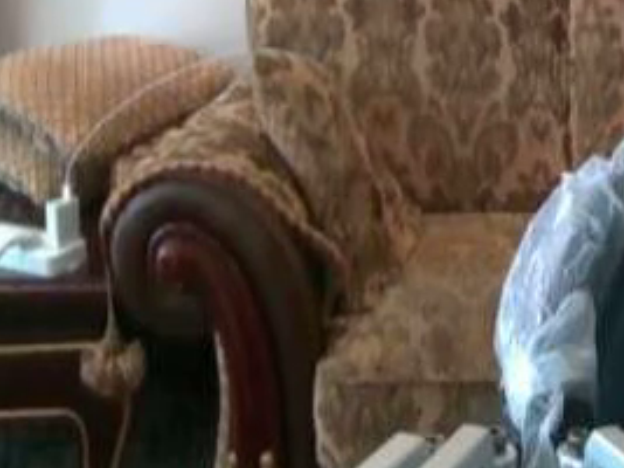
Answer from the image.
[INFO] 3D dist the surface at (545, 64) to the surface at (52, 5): 128.7 centimetres
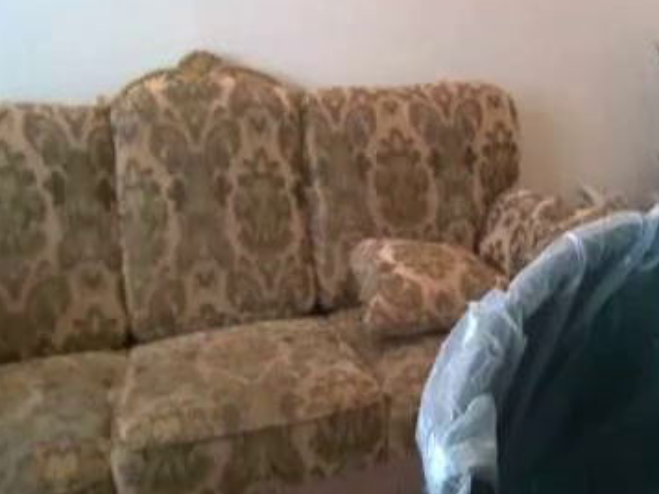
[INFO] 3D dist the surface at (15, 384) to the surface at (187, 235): 51.1 centimetres
